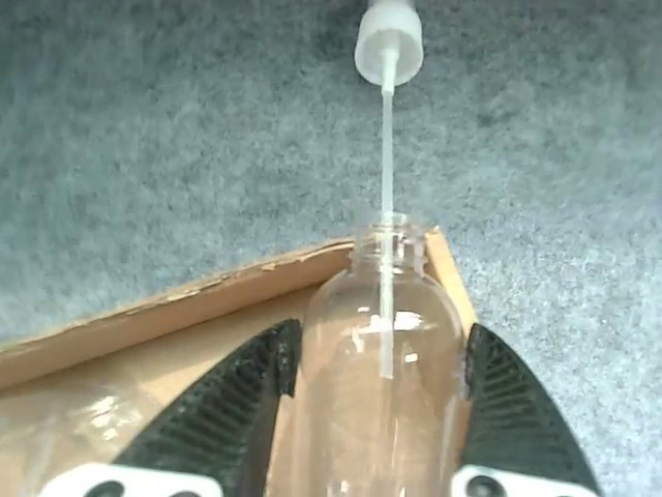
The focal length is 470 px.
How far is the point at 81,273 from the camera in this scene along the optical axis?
0.496 feet

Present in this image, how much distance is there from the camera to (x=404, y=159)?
0.580 ft

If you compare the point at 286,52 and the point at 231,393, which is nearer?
the point at 231,393

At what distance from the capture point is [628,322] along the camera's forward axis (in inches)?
7.08

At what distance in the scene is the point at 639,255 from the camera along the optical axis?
0.608ft

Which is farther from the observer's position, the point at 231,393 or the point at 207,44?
the point at 207,44

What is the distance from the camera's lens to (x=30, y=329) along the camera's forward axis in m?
0.146

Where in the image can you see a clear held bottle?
(379, 398)

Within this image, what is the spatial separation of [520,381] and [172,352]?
0.105 m

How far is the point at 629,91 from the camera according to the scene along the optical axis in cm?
19.8

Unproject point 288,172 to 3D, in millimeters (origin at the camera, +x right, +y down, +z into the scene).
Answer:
(-20, -28, 168)

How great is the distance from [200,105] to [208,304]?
0.077 m

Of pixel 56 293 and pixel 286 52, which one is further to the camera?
pixel 286 52

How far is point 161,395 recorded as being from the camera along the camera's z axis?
0.481 ft

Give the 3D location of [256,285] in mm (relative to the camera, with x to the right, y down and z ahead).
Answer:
(-24, 10, 130)

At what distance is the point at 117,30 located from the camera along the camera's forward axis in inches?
6.56

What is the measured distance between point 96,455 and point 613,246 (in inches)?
7.73

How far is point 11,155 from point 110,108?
35mm
